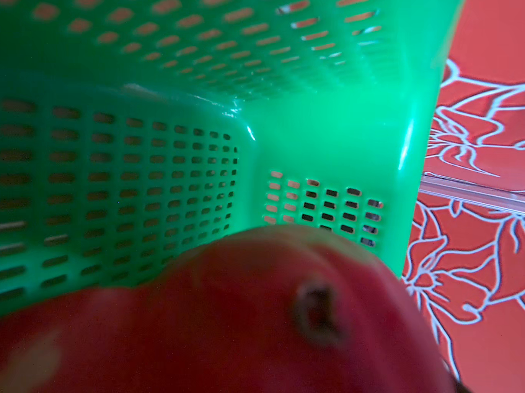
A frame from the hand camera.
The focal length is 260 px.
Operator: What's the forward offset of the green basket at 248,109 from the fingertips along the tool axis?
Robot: 9.7cm
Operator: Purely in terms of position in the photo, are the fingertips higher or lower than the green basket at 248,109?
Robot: lower
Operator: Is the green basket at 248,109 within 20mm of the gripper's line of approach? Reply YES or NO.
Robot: NO
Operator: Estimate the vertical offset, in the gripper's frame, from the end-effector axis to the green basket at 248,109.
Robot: up 4.6cm
